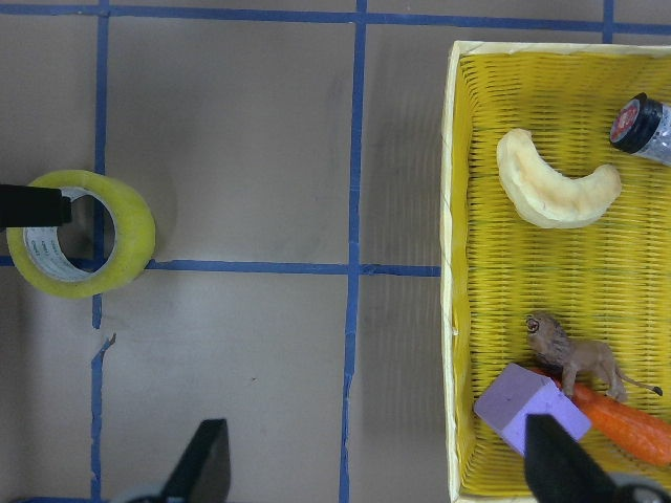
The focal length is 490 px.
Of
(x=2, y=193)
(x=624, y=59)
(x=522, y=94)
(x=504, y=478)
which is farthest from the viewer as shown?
(x=522, y=94)

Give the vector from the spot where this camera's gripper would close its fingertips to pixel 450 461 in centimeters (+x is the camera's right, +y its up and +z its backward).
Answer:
(7.9, -11.0, -23.0)

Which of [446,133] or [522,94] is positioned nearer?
[446,133]

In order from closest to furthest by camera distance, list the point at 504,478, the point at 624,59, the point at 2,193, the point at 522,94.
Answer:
1. the point at 2,193
2. the point at 624,59
3. the point at 504,478
4. the point at 522,94

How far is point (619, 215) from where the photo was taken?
17.62 inches

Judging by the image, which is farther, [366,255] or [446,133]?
[366,255]

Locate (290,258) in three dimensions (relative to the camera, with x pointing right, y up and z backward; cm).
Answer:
(-4.3, -0.5, -45.6)

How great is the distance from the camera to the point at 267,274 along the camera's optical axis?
0.46m

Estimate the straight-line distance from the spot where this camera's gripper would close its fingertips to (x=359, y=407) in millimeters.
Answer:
314

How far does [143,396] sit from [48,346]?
0.333ft

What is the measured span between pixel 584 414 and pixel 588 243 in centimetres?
15.3

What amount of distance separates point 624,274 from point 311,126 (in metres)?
0.32

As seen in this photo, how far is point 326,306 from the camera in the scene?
458mm

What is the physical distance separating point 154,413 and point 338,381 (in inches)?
6.97

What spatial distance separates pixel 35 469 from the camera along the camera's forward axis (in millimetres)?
466

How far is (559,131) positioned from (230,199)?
0.31m

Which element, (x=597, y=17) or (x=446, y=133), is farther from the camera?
(x=597, y=17)

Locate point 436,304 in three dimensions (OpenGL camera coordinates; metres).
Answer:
(0.094, -0.048, -0.458)

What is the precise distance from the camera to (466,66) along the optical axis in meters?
0.39

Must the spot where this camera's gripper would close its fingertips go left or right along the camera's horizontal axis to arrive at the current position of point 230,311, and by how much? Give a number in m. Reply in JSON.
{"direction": "left", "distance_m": 0.113}

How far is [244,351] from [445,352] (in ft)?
0.62

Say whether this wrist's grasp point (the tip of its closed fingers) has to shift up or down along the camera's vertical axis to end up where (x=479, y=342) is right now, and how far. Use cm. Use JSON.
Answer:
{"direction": "down", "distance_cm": 2.4}

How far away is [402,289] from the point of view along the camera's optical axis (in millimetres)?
457

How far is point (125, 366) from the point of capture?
46.1 centimetres

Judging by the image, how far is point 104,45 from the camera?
447 millimetres

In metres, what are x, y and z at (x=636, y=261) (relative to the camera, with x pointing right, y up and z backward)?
(0.277, -0.008, -0.448)

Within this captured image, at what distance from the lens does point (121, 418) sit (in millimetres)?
463
